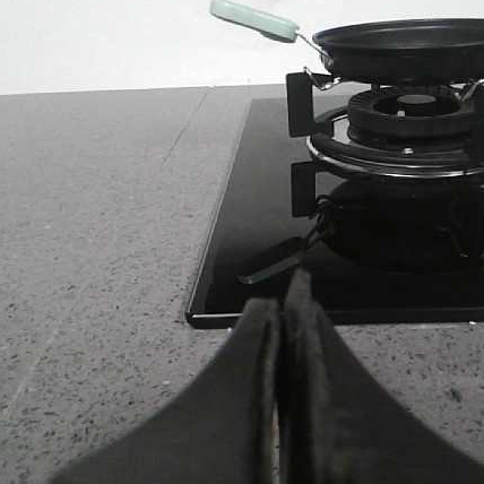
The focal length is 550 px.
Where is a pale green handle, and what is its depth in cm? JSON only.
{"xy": [279, 28], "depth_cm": 38.5}
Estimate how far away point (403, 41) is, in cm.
49.2
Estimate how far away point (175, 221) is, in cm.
35.4
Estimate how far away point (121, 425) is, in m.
0.200
